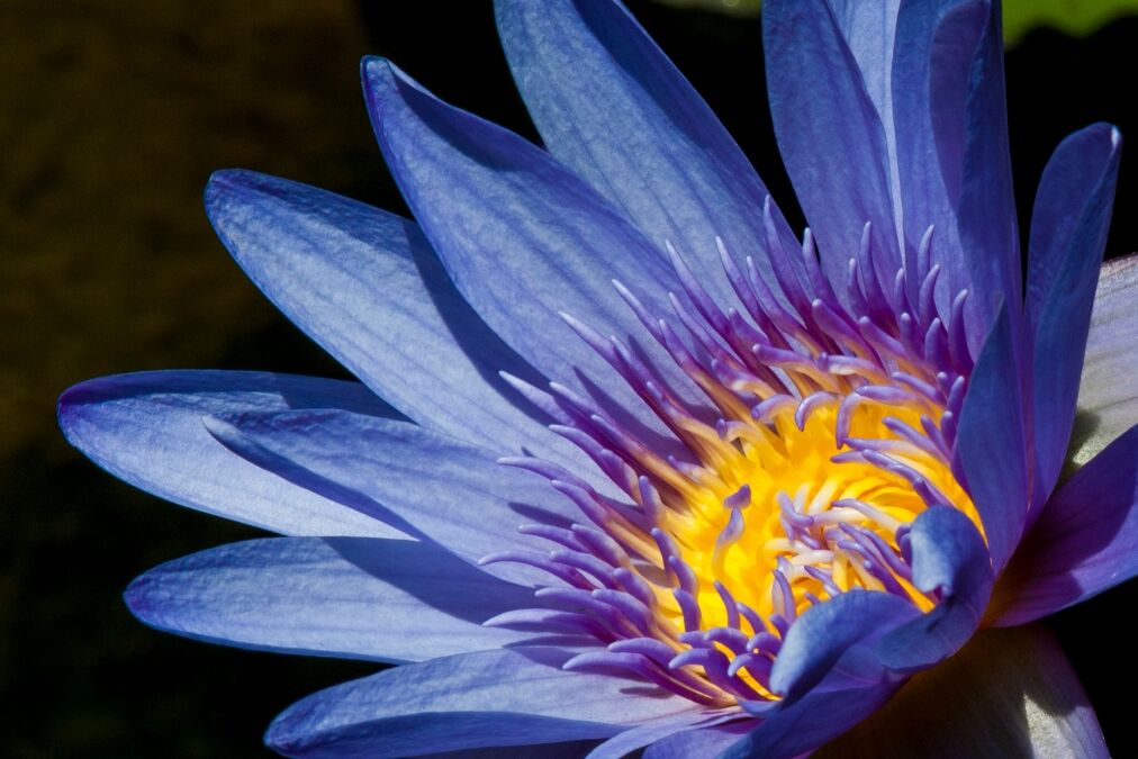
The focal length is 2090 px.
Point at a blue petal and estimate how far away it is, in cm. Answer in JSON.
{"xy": [330, 599], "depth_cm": 17.7}
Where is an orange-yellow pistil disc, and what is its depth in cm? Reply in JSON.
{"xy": [752, 473], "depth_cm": 20.2}
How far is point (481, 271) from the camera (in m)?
0.189
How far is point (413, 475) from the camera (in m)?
0.182
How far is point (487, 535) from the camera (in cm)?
18.6
